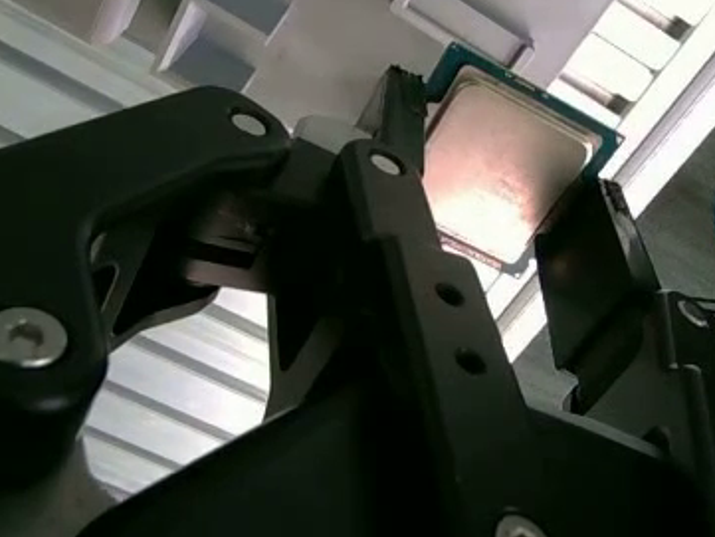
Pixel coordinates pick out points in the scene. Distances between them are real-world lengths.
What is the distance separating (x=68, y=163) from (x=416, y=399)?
0.046 meters

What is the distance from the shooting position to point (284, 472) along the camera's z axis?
7.0 centimetres

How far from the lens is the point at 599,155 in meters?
0.142

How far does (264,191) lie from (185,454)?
399mm

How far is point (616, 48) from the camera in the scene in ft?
1.028

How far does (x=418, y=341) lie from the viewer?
0.262ft

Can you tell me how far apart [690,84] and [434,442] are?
0.989 feet

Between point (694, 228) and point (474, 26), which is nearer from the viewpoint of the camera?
point (474, 26)

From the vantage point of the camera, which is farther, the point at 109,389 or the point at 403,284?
the point at 109,389

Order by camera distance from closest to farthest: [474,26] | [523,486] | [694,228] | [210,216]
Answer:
1. [523,486]
2. [210,216]
3. [474,26]
4. [694,228]

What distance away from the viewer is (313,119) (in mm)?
125

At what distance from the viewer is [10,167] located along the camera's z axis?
84mm

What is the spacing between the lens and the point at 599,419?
112mm

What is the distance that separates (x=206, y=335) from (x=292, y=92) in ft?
0.497

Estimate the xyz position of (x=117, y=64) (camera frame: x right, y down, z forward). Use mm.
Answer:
(-103, -88, 345)

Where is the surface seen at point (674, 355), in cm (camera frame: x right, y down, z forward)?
(4.2, 1.2, 10.2)

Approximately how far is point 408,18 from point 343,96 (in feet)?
0.158

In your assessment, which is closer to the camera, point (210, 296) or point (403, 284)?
point (403, 284)

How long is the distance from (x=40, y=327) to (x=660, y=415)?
7.1cm

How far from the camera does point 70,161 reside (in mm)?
88

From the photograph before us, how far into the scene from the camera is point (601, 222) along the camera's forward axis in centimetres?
13.8

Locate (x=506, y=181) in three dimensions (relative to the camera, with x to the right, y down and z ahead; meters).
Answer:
(0.029, -0.017, 0.148)

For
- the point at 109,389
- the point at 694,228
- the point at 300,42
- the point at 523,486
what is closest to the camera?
the point at 523,486
